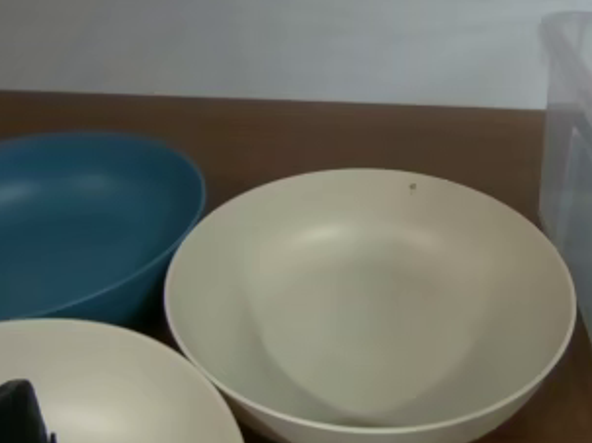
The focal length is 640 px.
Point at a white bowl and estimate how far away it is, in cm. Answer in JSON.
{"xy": [374, 291], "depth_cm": 37.4}
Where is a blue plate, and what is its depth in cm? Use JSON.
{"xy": [34, 227], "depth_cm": 42.6}
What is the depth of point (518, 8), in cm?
57.2
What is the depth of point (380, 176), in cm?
40.5
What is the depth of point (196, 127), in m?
0.577
